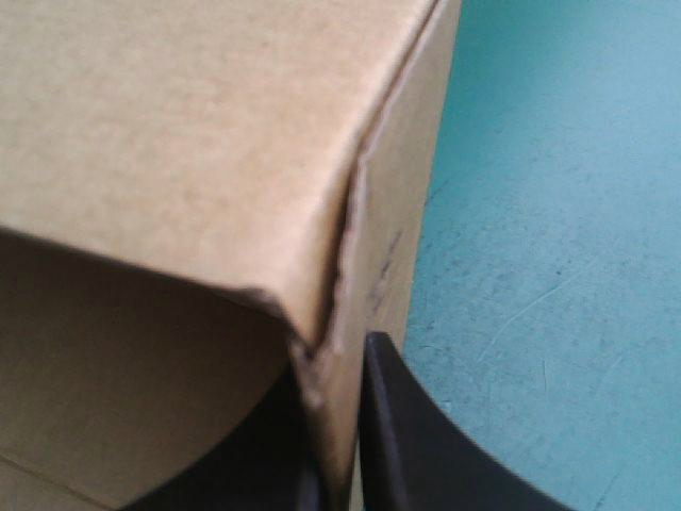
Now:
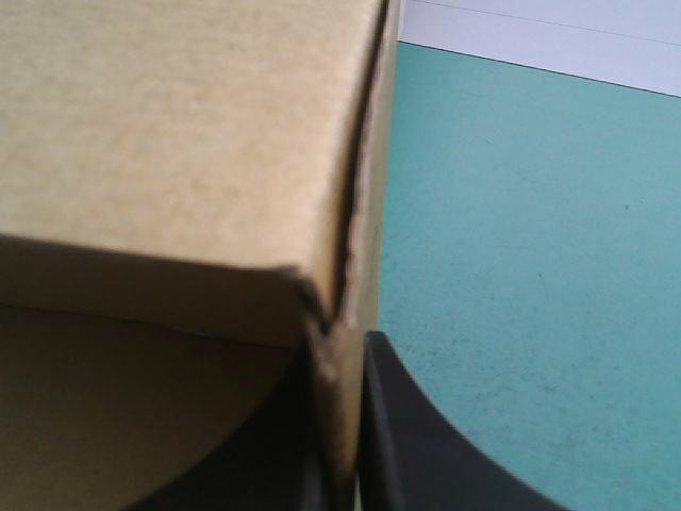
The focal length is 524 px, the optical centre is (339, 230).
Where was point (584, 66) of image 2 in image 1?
out of view
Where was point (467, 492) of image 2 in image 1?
on the gripper
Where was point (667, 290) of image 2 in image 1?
out of view
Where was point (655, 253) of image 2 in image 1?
out of view
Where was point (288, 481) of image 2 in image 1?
on the gripper
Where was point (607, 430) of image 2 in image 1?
out of view
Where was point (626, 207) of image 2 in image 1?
out of view
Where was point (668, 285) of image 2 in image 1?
out of view
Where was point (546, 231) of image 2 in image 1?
out of view
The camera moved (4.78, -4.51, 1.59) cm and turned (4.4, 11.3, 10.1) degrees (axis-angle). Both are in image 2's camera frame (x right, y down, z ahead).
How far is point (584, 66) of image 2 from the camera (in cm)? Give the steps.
Match in image 1: out of view, so can't triangulate
Estimated depth ≈ 45.6 cm
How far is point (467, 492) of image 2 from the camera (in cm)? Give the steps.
Match in image 1: it moves with the camera, so can't triangulate
Estimated depth ≈ 6.3 cm
